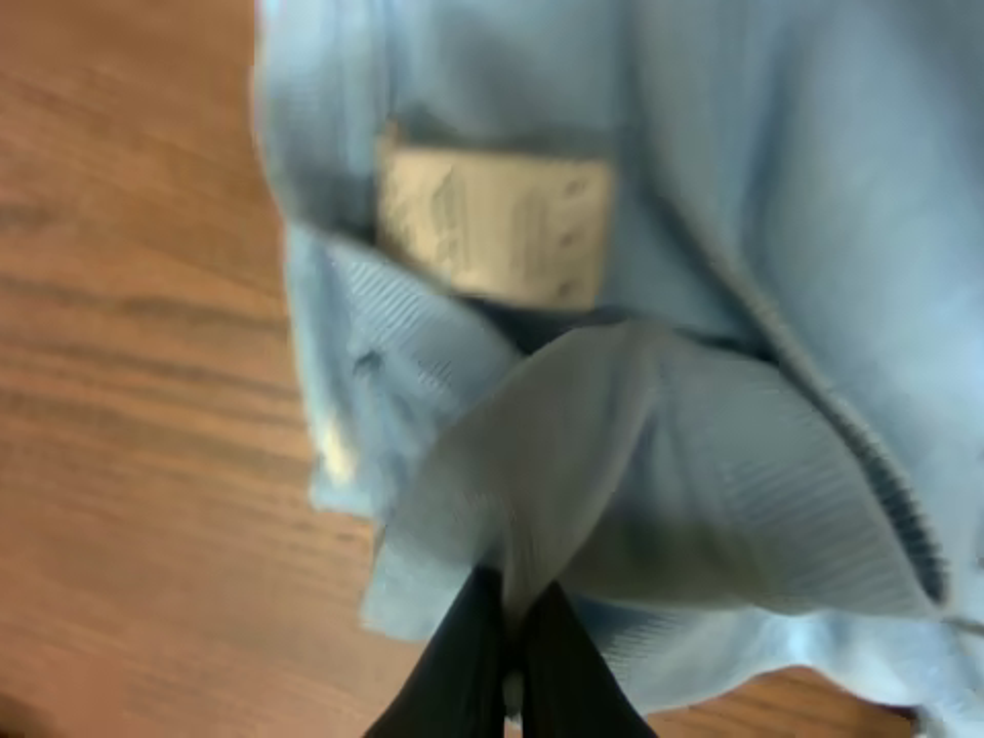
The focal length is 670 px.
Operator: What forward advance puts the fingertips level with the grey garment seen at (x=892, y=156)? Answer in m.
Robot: Around 0.049 metres
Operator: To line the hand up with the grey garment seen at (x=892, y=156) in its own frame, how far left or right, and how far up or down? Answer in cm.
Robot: Right by 6.6 centimetres and up by 5.7 centimetres
